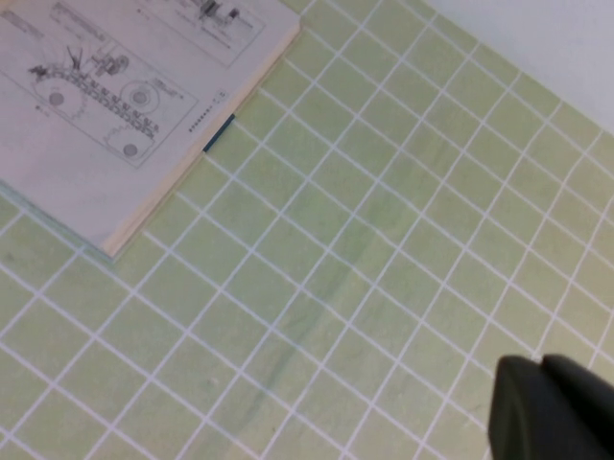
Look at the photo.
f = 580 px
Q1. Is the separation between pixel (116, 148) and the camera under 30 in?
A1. Yes

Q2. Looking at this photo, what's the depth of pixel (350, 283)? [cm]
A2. 45.5 cm

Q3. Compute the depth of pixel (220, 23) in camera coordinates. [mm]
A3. 474 mm

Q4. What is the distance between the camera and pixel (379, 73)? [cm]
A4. 51.7 cm

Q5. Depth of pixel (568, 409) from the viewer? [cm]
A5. 9.3 cm

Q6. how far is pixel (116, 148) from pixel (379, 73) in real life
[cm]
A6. 23.7 cm

